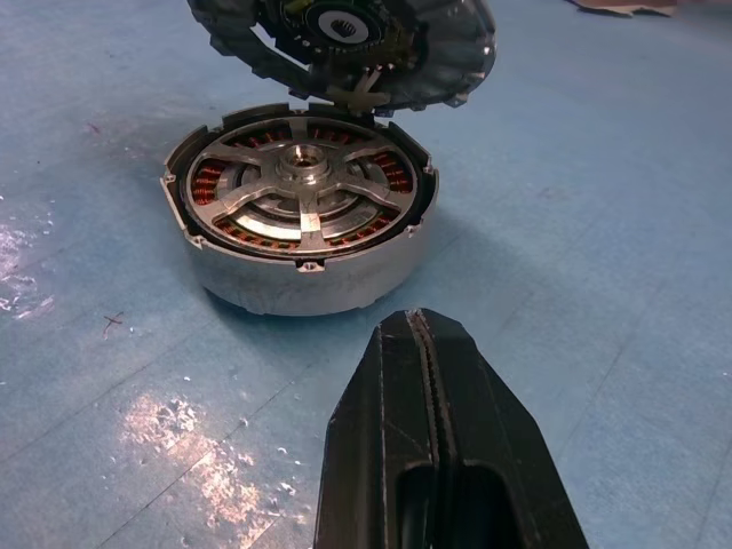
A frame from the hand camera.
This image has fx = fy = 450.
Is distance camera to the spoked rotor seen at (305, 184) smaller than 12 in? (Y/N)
Y
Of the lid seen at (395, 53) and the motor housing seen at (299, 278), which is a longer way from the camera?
the lid
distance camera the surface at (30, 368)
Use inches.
around 5.5 in
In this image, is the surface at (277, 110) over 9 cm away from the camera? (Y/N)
Y
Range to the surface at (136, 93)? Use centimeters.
around 26.3 cm
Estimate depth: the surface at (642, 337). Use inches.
around 6.5 in
